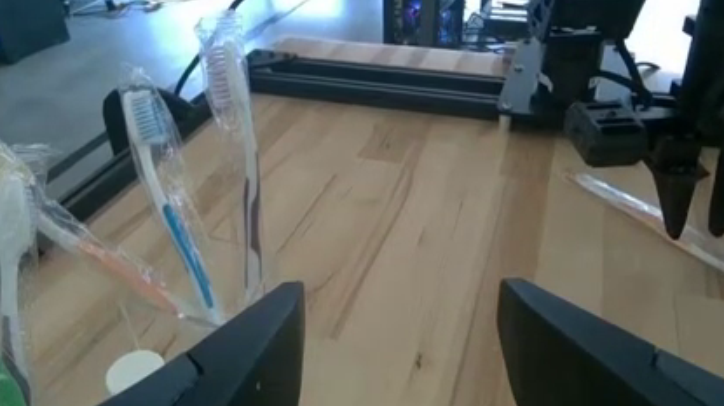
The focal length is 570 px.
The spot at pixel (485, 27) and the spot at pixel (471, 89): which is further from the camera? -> The spot at pixel (485, 27).
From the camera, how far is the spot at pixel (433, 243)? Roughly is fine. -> 430mm.
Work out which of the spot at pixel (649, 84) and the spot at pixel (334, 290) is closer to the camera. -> The spot at pixel (334, 290).
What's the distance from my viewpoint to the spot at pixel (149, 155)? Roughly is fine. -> 304mm.
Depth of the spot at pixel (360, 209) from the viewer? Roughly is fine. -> 468mm.
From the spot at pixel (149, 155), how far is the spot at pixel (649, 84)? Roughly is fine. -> 518mm.
